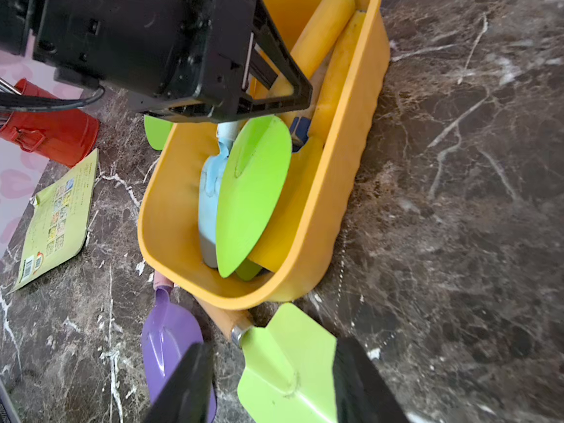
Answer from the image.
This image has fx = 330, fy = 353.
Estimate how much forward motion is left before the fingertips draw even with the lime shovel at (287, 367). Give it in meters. 0.075
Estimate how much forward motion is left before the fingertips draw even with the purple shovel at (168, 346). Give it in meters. 0.114
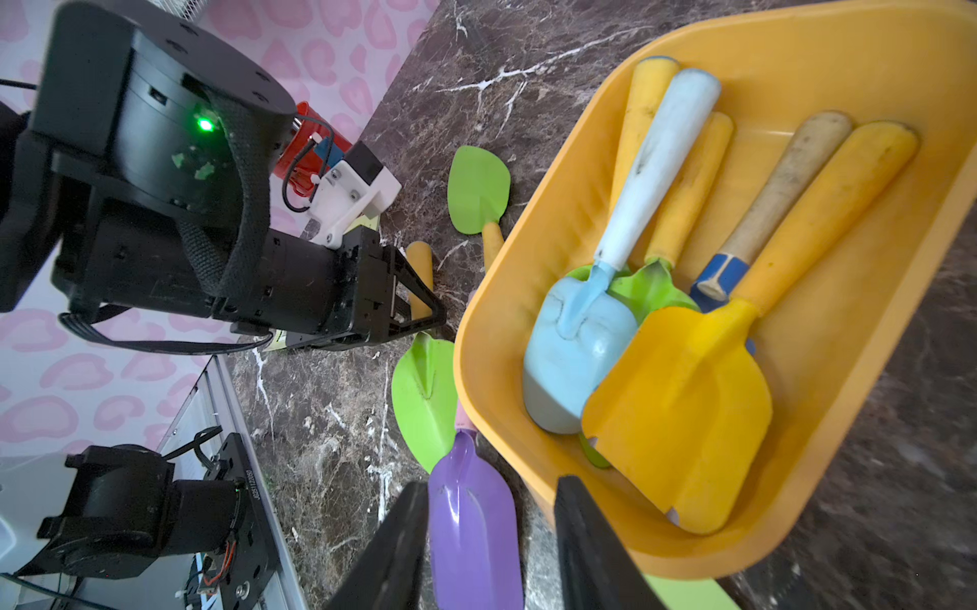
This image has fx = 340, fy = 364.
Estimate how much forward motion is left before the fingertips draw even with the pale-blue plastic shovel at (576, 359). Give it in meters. 0.101
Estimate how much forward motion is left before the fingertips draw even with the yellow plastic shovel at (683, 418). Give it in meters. 0.056
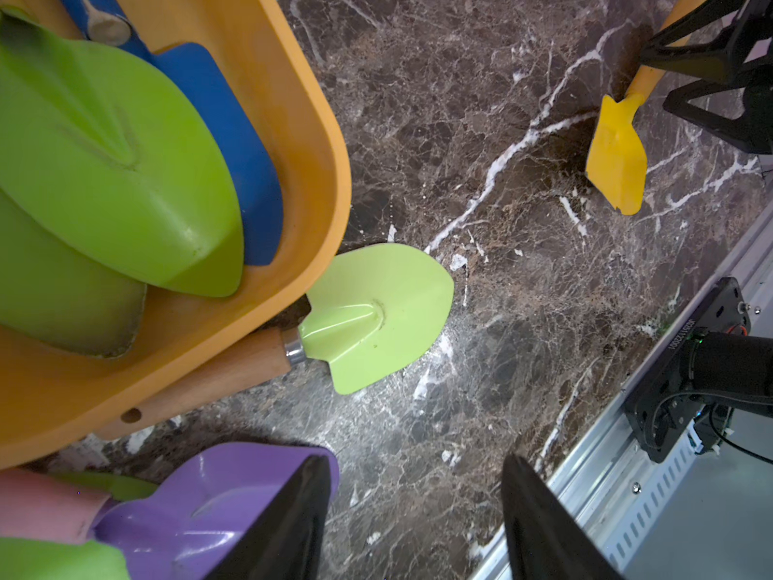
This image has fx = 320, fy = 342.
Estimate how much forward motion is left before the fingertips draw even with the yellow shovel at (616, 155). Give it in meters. 0.216
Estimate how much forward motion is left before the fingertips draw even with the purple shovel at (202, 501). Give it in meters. 0.027
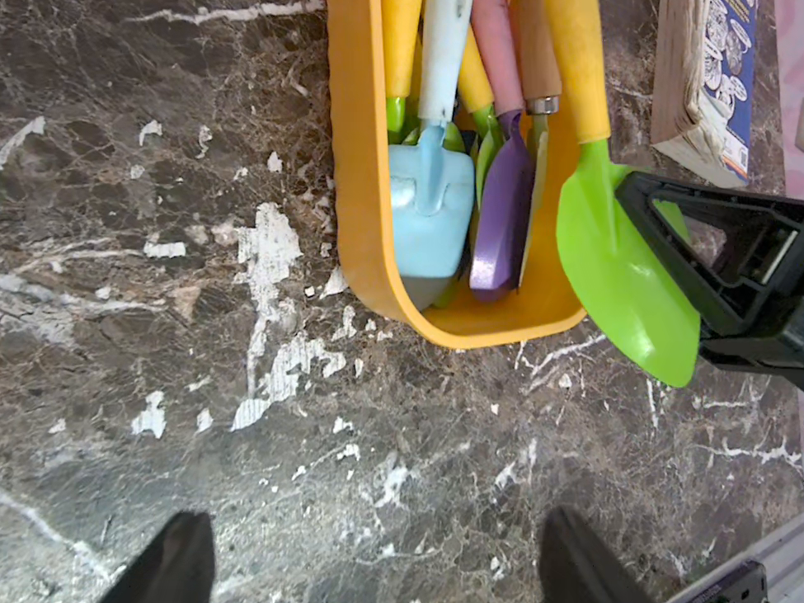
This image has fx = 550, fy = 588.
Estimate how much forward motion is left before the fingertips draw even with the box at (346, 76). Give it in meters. 0.215
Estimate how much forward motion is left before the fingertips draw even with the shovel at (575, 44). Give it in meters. 0.269
